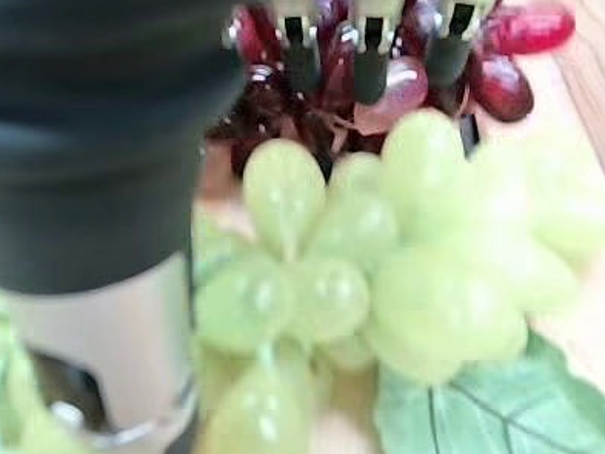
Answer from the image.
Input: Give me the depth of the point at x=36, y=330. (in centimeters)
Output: 6.3 centimeters
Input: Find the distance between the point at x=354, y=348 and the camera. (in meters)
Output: 0.135 meters
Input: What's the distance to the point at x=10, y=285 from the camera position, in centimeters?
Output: 5.9 centimeters
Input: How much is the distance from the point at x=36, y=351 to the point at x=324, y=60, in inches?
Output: 5.4 inches
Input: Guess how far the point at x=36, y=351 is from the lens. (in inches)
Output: 2.6 inches
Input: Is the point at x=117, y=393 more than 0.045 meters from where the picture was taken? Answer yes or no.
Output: Yes
